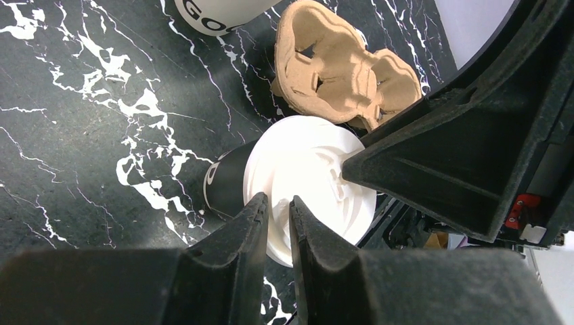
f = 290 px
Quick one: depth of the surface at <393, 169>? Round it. about 6 inches
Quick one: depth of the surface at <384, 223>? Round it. about 15 inches
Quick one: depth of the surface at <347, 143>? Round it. about 7 inches
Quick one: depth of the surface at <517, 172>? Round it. about 4 inches
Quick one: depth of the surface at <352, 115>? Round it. about 11 inches
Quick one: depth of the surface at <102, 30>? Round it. about 8 inches
